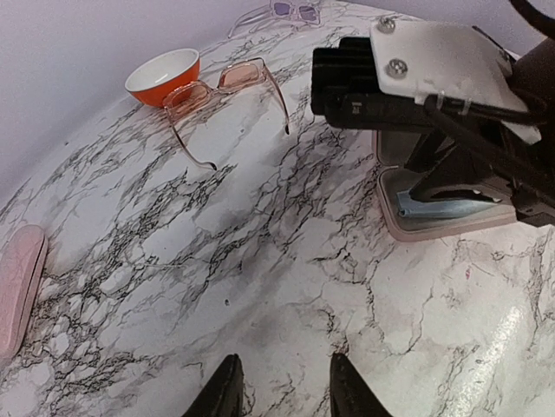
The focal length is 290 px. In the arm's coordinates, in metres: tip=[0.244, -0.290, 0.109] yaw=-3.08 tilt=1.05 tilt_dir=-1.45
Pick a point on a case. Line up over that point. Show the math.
Case: pixel (394, 147)
Where the gripper would land: (304, 380)
Error right in the picture: about 0.087 m
Error up in the picture: about 0.169 m
Picture right, in the arm's axes = (cos(yaw), sin(yaw)) = (cos(-3.08), sin(-3.08)) = (-0.998, -0.062)
Picture up, in the arm's axes = (-sin(yaw), cos(yaw)) = (0.062, -0.998)
Move = error right * picture right + error up * picture up = 0.087 * (-0.998, -0.062) + 0.169 * (0.062, -0.998) = (-0.076, -0.174) m
Goal = tip + move = (0.244, -0.290) + (-0.076, -0.174) = (0.168, -0.464) m
Distance to move = sqrt((-0.076)^2 + (-0.174)^2) = 0.190 m
Lined up already (within 0.02 m)? 0.190 >= 0.02, so no
